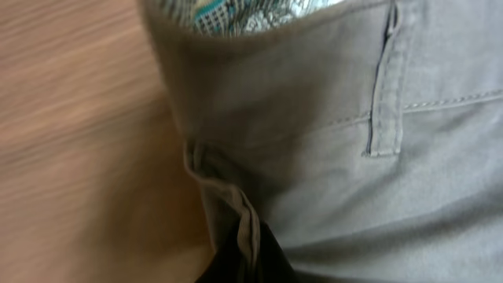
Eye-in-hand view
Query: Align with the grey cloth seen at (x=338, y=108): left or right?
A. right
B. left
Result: A
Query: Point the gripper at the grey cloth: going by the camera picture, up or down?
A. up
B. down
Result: A
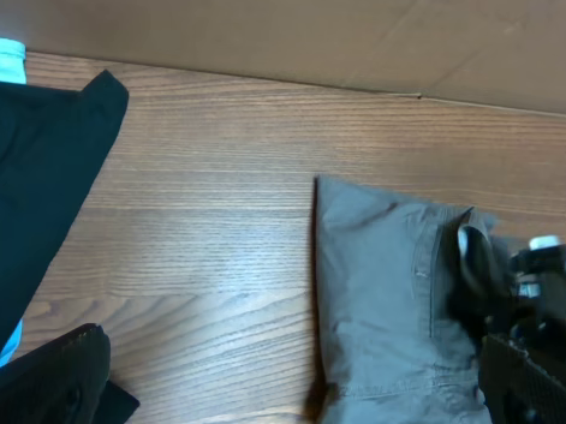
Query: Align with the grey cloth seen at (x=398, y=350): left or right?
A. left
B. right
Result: B
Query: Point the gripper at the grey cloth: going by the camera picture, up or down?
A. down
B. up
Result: A
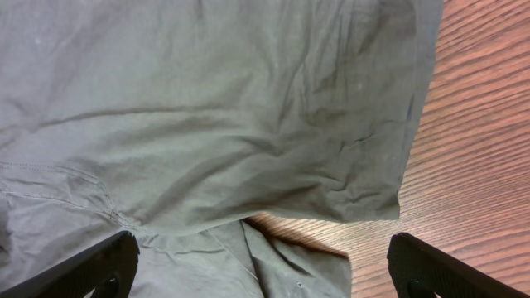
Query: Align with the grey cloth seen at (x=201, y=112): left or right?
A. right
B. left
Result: B
